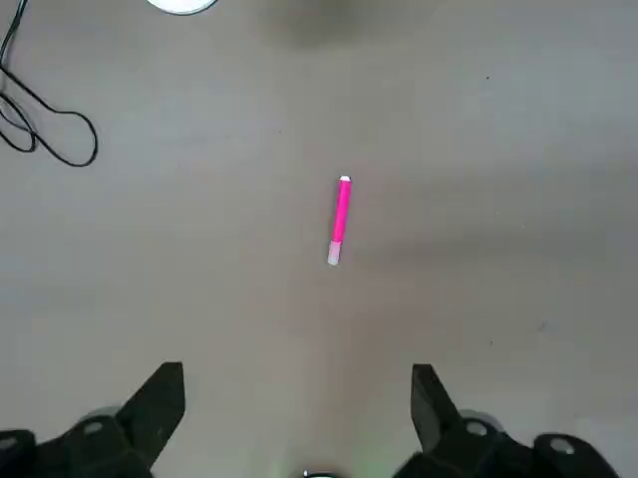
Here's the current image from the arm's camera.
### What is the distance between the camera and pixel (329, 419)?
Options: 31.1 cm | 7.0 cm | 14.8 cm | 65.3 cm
65.3 cm

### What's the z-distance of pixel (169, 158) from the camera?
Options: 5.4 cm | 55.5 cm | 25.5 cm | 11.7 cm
55.5 cm

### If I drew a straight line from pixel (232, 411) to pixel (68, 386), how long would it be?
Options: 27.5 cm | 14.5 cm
27.5 cm

